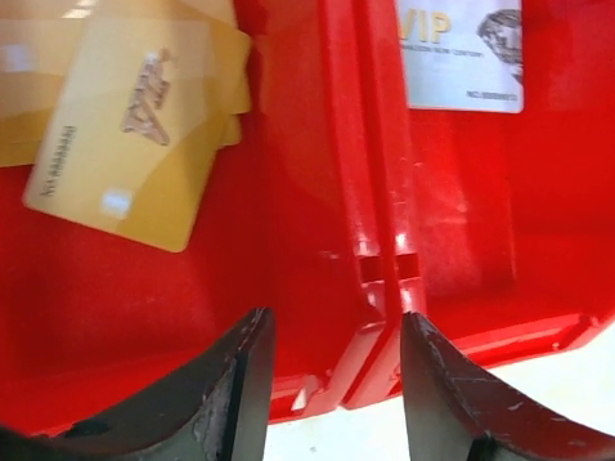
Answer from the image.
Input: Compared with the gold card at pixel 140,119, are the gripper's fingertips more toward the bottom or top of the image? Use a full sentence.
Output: The gripper's fingertips are nearer the bottom of the image than the gold card at pixel 140,119.
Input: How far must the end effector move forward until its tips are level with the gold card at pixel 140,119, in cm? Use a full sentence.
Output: The fingertips would draw level with the gold card at pixel 140,119 after a forward move of 7.7 cm.
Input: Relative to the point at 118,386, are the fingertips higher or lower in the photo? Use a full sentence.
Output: The fingertips are higher in the photo.
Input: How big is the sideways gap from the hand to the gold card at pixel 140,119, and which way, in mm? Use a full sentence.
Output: The lateral offset of the gold card at pixel 140,119 from the gripper fingertips is 66 mm to the left.
